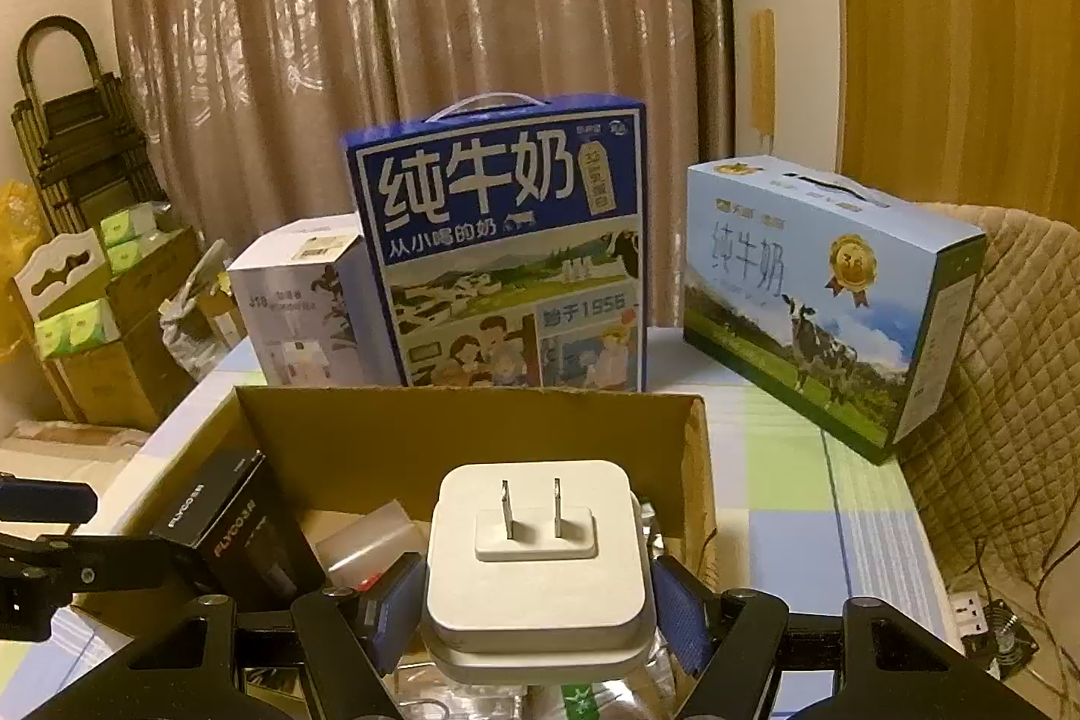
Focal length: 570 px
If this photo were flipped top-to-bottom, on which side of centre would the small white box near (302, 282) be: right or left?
left
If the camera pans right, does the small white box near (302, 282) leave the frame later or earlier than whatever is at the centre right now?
earlier
